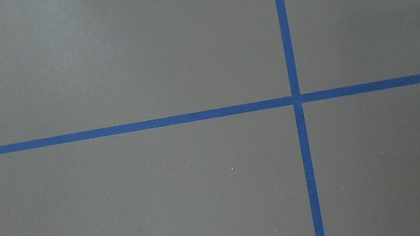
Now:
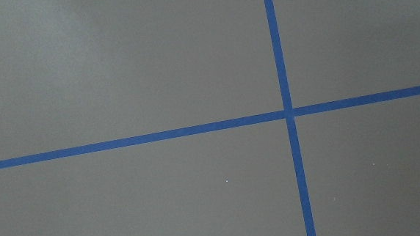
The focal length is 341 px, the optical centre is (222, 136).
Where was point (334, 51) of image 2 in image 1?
[344, 36]
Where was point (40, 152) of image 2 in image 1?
[40, 138]
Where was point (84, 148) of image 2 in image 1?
[85, 134]
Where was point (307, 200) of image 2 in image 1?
[314, 188]
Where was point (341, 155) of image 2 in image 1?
[349, 143]
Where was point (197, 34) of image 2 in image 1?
[203, 17]
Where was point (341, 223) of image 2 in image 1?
[348, 212]
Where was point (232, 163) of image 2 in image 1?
[237, 150]
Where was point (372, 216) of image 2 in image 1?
[380, 205]
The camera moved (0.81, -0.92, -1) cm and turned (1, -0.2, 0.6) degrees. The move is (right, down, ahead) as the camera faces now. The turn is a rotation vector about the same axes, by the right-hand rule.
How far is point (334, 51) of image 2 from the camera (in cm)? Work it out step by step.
In image 1: (344, 36)
Lens distortion: small
With the camera's turn undone = (344, 36) rotated by (-1, 0.2, -0.6) degrees = (344, 41)
Disparity in x = 344 - 334 = 10 px
Pixels from centre = 344 - 222 = 122 px
Depth = (focal length * move right - pixels from centre * move ahead) / disparity = (341 * 0.81 - 122 * (-1)) / 10 = (276.21 - (-122)) / 10 = 398.21 / 10 = 39.8 cm
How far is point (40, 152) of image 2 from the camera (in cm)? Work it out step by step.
In image 1: (40, 138)
Lens distortion: small
With the camera's turn undone = (40, 138) rotated by (-1, 0.2, -0.6) degrees = (42, 146)
Disparity in y = 146 - 152 = -6 px, too small to triangulate
Depth by eye ≈ 43.3 cm
